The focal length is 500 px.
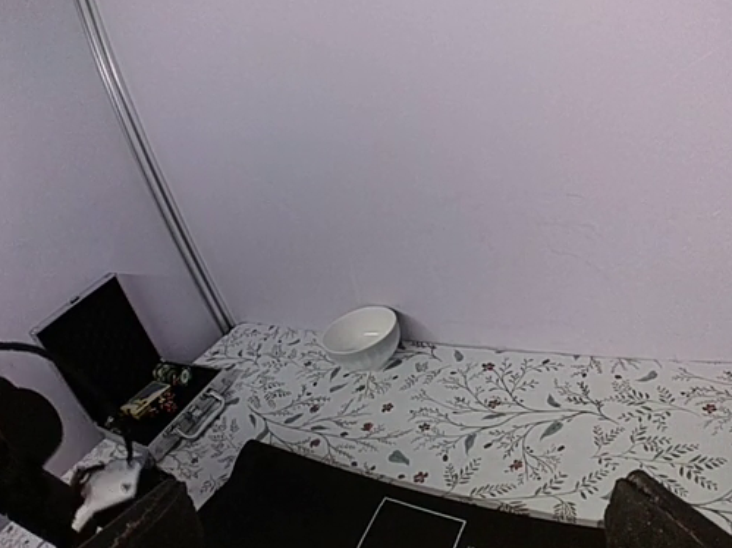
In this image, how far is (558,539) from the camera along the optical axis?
0.377 metres

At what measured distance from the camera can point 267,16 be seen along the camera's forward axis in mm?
602

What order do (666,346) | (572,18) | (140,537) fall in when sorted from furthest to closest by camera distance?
(666,346), (572,18), (140,537)

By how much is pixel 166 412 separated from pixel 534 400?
609 millimetres

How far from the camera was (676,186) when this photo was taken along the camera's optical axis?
1.384 feet

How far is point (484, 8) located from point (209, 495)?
0.676 metres

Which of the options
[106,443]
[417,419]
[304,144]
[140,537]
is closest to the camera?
[140,537]

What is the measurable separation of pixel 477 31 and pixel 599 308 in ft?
1.129

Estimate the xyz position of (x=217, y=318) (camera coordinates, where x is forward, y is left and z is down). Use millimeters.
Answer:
(1087, 331, 101)

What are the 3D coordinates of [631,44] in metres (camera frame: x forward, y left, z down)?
(0.380, -0.242, -0.210)

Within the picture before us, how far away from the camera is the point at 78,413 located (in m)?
0.839

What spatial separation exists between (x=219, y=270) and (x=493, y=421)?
66.7 centimetres

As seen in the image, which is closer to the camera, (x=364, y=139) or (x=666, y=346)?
(x=666, y=346)

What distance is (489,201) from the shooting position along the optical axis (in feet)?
1.848

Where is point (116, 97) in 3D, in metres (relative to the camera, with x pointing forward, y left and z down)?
(0.878, 0.505, -0.347)

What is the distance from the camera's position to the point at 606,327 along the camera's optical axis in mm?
555

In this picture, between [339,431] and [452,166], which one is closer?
[452,166]

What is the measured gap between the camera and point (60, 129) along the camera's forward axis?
0.804 metres

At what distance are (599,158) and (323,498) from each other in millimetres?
472

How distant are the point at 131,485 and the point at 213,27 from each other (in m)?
0.628

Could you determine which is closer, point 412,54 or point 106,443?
point 412,54

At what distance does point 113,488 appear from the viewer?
13.43 inches

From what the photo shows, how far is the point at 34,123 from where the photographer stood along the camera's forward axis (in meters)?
0.761
